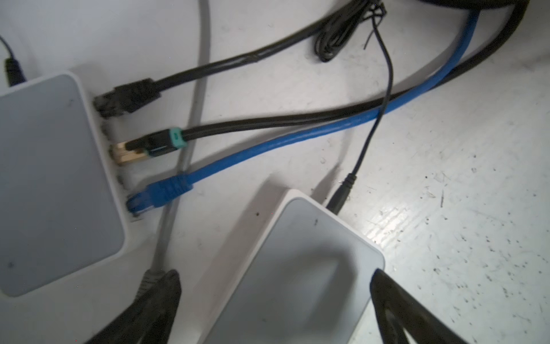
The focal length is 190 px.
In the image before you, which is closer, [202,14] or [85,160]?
[85,160]

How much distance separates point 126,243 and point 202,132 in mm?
70

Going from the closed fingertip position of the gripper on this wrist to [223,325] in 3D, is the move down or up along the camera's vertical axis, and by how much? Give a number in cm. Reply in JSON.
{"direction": "down", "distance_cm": 2.6}

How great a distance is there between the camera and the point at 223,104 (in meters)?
0.133

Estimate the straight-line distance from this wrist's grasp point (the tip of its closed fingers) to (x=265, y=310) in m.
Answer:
0.022

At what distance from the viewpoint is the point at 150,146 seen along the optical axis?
4.47 inches

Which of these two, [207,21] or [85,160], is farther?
[207,21]

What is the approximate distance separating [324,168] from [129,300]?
14.7 centimetres

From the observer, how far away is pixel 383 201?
13.2cm

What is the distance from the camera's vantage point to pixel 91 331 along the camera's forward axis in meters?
0.117

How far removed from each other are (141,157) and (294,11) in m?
0.140

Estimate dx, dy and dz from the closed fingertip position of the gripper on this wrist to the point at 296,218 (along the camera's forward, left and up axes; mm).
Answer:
(13, -13, 24)

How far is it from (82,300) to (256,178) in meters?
0.128

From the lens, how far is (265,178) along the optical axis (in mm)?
129

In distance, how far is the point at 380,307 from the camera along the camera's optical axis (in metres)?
0.086

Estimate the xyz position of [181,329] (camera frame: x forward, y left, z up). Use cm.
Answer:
(12.0, 5.7, -9.4)

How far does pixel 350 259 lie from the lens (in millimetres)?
107

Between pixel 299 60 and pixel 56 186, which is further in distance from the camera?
pixel 299 60

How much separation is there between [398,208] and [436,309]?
66mm

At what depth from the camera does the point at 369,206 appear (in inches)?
5.16

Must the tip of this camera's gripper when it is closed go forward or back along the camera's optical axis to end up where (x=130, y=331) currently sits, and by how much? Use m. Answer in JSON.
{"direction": "back", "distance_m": 0.030}

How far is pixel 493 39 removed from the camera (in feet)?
0.474

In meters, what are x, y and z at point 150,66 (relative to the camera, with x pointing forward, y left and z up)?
(0.133, 0.085, 0.065)

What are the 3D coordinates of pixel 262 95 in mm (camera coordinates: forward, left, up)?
(134, 8, 47)

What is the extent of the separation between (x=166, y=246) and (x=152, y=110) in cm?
8.4
